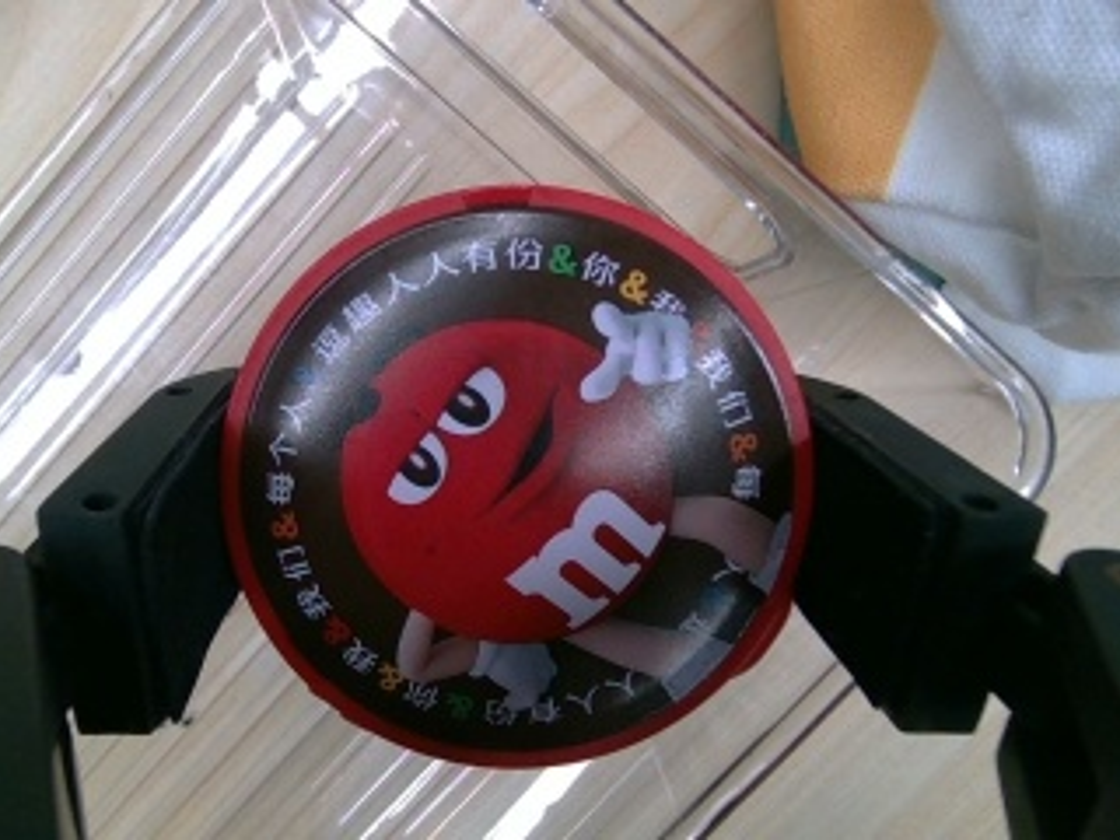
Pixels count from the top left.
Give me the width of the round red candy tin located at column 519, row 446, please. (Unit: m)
about 0.064 meters
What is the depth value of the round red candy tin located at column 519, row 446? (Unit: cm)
about 8.0 centimeters
